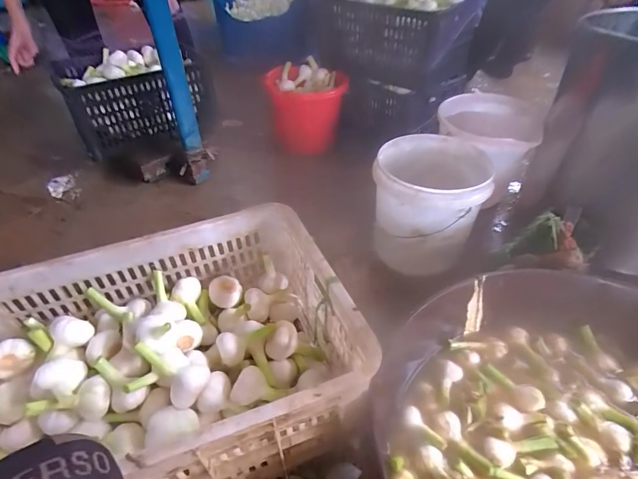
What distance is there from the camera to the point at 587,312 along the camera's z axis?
0.61 metres

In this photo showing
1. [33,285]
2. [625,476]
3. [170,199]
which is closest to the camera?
[625,476]

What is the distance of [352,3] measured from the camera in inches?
45.38

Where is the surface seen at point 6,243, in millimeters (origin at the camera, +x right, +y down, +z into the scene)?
(-844, 10, 992)

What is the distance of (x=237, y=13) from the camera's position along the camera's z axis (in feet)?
5.82

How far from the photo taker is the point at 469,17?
104.2 cm

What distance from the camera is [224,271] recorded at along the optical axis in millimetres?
673

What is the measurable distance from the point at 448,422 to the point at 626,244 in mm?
610

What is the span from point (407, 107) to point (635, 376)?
97.1cm

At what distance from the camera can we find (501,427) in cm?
51.5

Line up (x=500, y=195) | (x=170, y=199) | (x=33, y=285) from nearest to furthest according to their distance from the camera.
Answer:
(x=33, y=285) → (x=500, y=195) → (x=170, y=199)

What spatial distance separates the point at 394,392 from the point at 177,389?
319 millimetres

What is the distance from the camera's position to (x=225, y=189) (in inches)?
47.58

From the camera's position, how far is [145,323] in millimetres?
521

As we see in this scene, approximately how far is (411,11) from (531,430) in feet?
3.38

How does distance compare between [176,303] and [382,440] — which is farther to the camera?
[176,303]

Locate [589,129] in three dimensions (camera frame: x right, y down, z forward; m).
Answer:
(0.641, -0.262, 0.871)

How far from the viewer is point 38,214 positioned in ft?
3.59

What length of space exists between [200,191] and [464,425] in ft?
3.13

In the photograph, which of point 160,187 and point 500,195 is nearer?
point 500,195

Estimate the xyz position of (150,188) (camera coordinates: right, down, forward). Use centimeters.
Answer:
(-53.3, -16.1, 115.8)

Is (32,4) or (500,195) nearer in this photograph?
(500,195)

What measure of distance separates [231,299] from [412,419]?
0.35 metres
